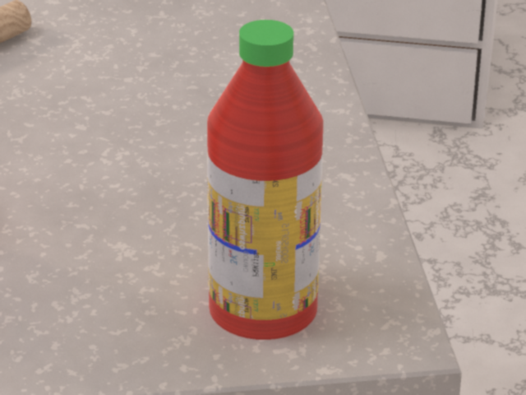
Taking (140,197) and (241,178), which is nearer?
(241,178)

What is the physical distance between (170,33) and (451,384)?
0.448 meters

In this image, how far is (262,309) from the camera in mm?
1010

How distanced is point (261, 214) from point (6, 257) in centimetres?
20.1

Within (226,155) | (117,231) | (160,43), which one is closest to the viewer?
(226,155)

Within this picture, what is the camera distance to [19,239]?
3.632ft

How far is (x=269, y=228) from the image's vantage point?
3.211ft

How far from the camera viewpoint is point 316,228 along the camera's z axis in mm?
1002

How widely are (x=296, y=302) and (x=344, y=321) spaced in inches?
1.57

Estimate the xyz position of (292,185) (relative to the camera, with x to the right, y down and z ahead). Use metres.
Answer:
(0.016, -0.007, 0.967)

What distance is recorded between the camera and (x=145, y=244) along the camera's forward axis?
110.3 cm

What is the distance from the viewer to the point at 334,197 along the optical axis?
115.0cm

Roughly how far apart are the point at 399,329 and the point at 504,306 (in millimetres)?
1207

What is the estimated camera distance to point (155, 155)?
1.192 m

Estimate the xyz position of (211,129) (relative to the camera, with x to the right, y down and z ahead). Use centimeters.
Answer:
(-2.9, -3.8, 96.8)

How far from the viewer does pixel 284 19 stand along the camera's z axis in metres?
1.362

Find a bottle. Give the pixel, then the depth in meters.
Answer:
(264, 192), 0.965 meters

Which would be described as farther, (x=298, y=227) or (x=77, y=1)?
(x=77, y=1)
